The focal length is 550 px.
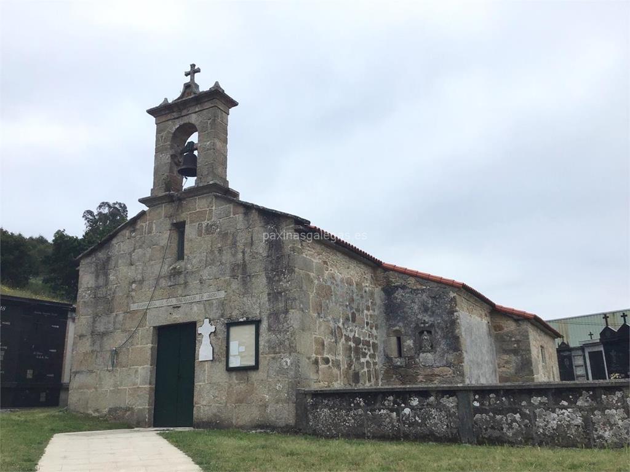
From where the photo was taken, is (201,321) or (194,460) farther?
(201,321)

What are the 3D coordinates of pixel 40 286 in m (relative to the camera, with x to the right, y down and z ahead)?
(-16.08, 2.94, 32.22)

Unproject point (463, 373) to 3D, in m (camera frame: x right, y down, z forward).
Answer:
(3.12, 2.89, 11.56)

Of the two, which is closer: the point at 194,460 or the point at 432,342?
the point at 194,460

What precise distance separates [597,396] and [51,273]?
29325mm

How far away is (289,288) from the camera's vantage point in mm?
10352

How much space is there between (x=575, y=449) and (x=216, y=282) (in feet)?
23.0

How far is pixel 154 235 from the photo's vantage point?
490 inches

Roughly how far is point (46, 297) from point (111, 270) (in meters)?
17.8

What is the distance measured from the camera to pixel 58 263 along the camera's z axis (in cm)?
2961

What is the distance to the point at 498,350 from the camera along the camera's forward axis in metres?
14.6

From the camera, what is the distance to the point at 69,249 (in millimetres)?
29875

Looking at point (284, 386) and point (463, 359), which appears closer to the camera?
point (284, 386)

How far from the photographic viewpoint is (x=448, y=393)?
7.91 metres

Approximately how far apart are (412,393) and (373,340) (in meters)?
4.45

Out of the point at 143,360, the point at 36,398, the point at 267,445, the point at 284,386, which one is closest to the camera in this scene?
the point at 267,445

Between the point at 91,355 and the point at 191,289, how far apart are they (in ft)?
10.0

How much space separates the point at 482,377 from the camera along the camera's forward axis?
500 inches

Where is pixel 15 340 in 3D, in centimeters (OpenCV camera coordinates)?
(-897, 314, 1648)

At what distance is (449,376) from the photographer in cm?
1179

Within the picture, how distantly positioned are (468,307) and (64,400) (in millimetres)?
12852

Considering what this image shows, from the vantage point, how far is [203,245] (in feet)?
38.1

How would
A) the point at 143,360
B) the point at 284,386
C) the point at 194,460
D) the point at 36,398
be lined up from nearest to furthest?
the point at 194,460 < the point at 284,386 < the point at 143,360 < the point at 36,398
